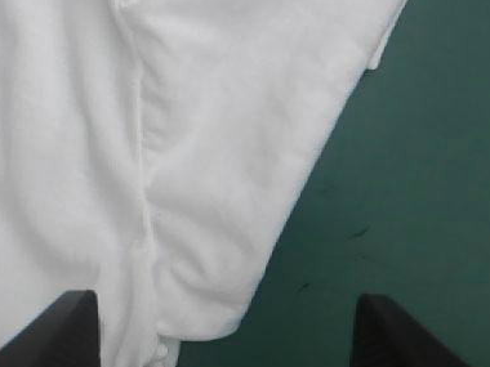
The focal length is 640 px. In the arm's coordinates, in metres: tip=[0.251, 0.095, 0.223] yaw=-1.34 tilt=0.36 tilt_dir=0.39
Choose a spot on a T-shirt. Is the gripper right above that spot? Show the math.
T-shirt: at (75, 90)
Where the gripper would land: (239, 254)
Offset right in the picture: about -0.067 m
Offset up in the picture: about 0.062 m
Picture right, in the arm's axes = (cos(yaw), sin(yaw)) = (cos(-1.34), sin(-1.34)) = (0.229, -0.973)
Picture up, in the arm's axes = (-sin(yaw), cos(yaw)) = (0.973, 0.229)
Move = offset right * picture right + offset up * picture up = -0.067 * (0.229, -0.973) + 0.062 * (0.973, 0.229) = (0.045, 0.079) m
Target = tip + move = (0.251, 0.095) + (0.045, 0.079) = (0.296, 0.174) m
Distance to move = sqrt(0.045^2 + 0.079^2) = 0.091 m
Lined up (within 0.02 m)? 0.091 >= 0.02, so no
